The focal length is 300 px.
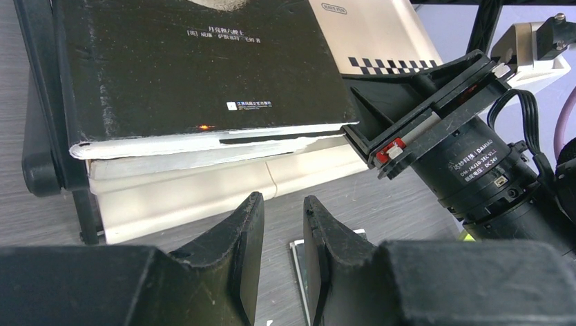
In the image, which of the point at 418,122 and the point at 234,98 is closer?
the point at 234,98

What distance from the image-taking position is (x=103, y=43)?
126 millimetres

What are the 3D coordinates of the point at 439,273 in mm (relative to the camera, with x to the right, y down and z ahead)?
(17, 12, 32)

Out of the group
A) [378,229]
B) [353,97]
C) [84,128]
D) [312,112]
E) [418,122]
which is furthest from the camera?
[378,229]

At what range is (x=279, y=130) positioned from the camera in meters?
0.157

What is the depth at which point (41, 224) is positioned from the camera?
1.046ft

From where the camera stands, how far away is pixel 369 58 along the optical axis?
33.9 cm

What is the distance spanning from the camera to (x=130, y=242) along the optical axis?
0.353 meters

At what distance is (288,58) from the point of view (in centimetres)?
17.8

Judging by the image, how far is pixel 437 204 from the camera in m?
0.678

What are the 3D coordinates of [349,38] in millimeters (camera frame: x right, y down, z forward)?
(68, -140, 334)

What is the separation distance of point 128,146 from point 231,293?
3.41 inches

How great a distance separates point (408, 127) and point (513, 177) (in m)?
0.069

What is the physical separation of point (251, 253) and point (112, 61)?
0.326 ft

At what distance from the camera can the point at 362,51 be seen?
1.106 feet

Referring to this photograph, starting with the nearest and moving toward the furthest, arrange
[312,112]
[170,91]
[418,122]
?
[170,91]
[312,112]
[418,122]

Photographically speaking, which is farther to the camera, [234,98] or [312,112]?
[312,112]

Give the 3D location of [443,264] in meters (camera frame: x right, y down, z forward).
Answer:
(0.017, 0.011, 0.033)

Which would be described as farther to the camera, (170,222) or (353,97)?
(170,222)

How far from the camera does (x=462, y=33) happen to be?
484 mm

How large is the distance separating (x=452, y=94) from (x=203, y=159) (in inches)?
6.34

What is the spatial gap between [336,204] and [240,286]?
0.471 m

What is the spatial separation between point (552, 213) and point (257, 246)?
0.177 metres
